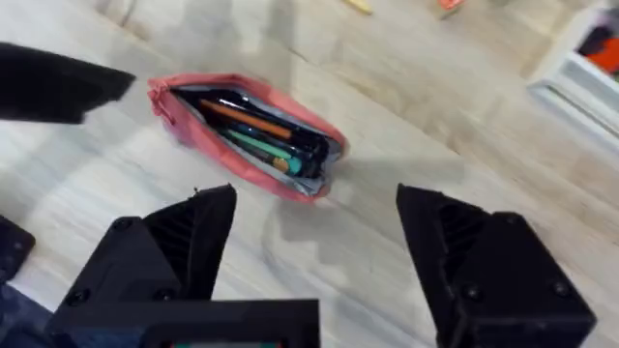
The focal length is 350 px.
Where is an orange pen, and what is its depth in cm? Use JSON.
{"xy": [265, 126], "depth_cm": 41.3}
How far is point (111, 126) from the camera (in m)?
0.452
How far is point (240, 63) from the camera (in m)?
0.448
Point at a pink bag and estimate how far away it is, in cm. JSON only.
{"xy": [186, 119], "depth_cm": 36.2}
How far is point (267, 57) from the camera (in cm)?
44.7
